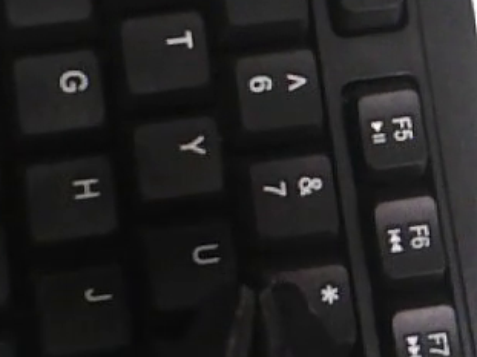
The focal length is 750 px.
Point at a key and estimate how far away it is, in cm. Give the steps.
Position in the image: (177, 152)
Opposite edges: (137, 164), (221, 156)
Span in pixels = sqrt((221 - 137)^2 + (164 - 156)^2) = 84 px
True span ≈ 1.4 cm
Distance from the camera = focal length * true span / span in pixels = 750 * 1.4 / 84 = 12.5 cm
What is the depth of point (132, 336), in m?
0.125
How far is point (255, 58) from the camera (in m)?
0.131
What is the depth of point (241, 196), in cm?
12.9
